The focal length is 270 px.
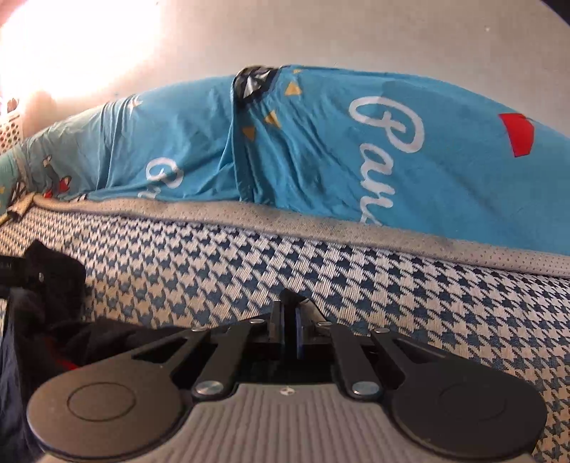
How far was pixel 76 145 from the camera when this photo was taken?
36.9cm

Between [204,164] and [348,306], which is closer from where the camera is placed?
[348,306]

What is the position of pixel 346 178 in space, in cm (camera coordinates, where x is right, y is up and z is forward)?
(6.5, 7.5, 27.8)

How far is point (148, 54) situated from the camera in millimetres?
328

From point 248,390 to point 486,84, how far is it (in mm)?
421

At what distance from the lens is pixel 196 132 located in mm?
298

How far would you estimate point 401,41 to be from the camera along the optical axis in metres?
0.24

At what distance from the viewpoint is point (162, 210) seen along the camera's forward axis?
1.066 feet

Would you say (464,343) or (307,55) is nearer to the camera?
(464,343)

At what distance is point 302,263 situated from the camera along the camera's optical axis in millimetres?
247

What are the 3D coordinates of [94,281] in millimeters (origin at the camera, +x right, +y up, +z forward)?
(-214, -37, 239)

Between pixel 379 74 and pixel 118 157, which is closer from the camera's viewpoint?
pixel 379 74

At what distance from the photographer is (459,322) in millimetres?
182

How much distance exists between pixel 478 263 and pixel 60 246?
1.752ft

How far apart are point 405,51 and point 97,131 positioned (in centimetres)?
49.4

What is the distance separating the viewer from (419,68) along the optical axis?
258mm

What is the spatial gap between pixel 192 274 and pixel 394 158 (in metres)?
0.23
